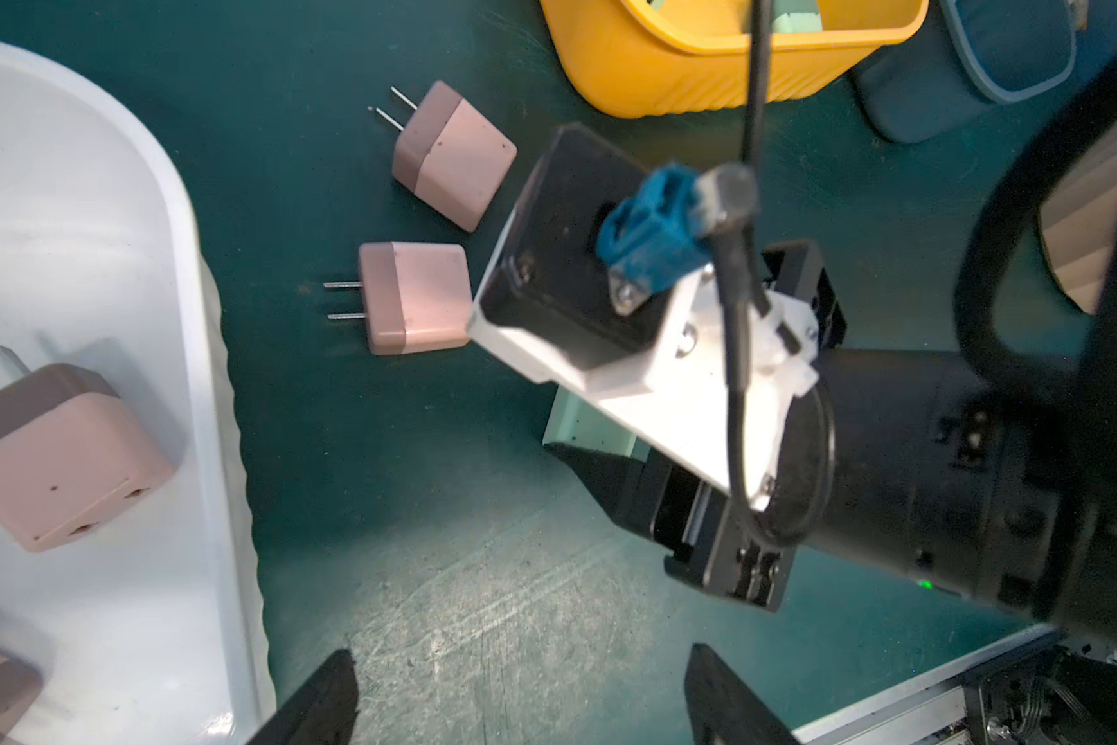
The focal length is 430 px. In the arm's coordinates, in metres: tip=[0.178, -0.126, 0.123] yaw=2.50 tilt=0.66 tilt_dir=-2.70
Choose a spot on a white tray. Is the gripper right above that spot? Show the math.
White tray: pixel (79, 223)
Where the gripper would land: (439, 541)
Error right in the picture ~ -0.136 m
Error up in the picture ~ 0.118 m
Picture right, in the arm's axes = (cos(yaw), sin(yaw)) = (cos(2.50), sin(2.50)) = (-0.801, 0.598)
Picture up, in the arm's axes = (-sin(yaw), cos(yaw)) = (-0.598, -0.801)
Move = error right * picture right + error up * picture up = -0.136 * (-0.801, 0.598) + 0.118 * (-0.598, -0.801) = (0.038, -0.176) m
New position = tip + move = (0.178, -0.126) + (0.038, -0.176) = (0.216, -0.302) m
Length of the move = sqrt(0.038**2 + (-0.176)**2) = 0.180 m
Lined up (within 0.02 m)? 0.180 >= 0.02, so no
